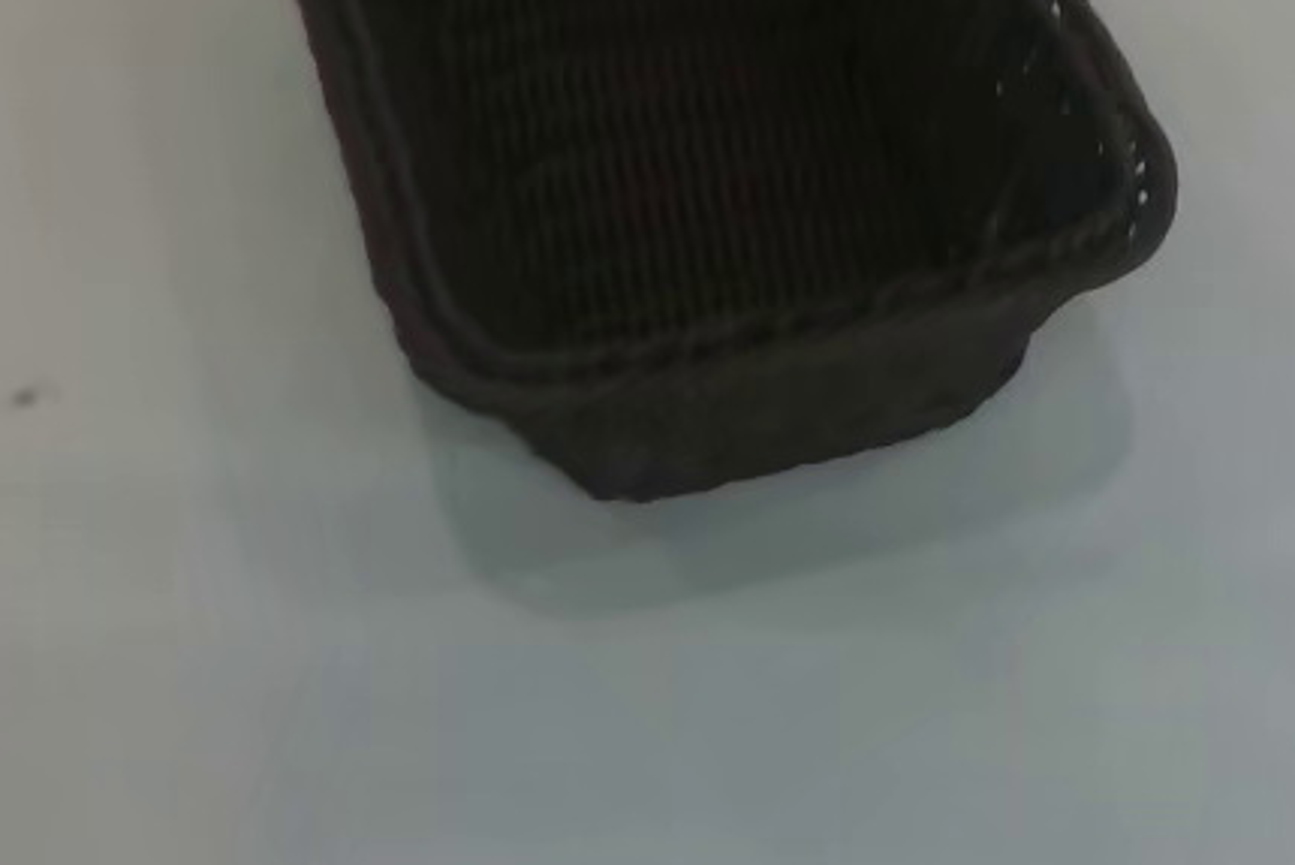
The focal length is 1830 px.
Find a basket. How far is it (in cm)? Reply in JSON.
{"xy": [739, 167], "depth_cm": 57.5}
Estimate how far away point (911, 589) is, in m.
0.51
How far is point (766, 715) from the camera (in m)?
0.49
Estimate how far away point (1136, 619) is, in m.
0.51
